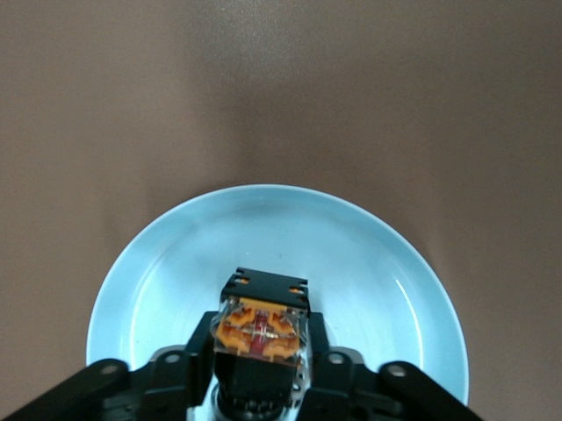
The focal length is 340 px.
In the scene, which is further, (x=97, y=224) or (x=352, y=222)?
(x=97, y=224)

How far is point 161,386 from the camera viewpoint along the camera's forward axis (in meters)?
0.10

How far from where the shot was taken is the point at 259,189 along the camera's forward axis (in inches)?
6.48

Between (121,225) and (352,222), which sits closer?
(352,222)

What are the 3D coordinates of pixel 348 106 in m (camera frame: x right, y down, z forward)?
(0.032, -0.054, 0.170)

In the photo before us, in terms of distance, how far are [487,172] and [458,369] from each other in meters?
0.10

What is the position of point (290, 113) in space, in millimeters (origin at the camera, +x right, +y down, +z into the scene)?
(3, -51, 173)

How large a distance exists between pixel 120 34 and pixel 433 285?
8.03 inches

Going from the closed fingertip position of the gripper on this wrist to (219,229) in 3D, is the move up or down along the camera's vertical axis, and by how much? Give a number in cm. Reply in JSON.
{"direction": "up", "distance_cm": 5.5}

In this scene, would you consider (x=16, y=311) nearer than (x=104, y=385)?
No

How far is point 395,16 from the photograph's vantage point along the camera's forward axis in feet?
0.54

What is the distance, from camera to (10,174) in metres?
0.19

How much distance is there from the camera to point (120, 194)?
186 millimetres

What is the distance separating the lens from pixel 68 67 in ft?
0.60

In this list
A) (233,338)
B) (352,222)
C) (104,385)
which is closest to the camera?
(104,385)

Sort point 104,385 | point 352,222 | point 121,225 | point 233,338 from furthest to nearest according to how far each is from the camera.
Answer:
point 121,225, point 352,222, point 233,338, point 104,385

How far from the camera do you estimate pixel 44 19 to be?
0.601 feet

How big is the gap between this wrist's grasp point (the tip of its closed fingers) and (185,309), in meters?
0.04

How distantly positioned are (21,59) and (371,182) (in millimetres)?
201

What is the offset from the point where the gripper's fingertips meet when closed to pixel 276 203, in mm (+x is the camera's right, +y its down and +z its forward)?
(7, -68, 2)

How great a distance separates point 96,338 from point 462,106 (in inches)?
8.56

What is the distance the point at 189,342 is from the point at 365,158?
0.384ft

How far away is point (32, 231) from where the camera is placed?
0.19 m

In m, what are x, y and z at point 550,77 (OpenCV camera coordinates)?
(0.126, -0.065, 0.160)

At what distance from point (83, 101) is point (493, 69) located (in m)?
0.21

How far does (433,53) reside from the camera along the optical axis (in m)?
0.16

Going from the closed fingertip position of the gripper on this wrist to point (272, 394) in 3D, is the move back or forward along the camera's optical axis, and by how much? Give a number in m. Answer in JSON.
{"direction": "back", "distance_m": 0.041}
